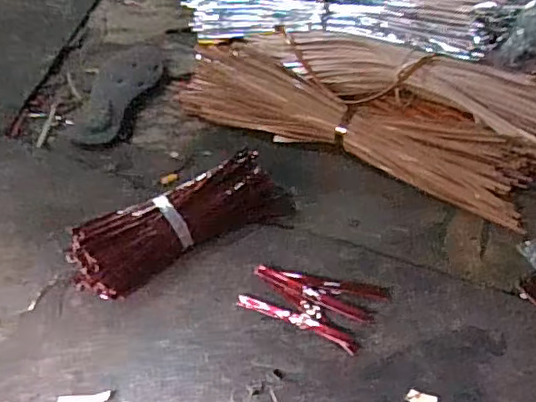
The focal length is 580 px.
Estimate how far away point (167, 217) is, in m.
0.687
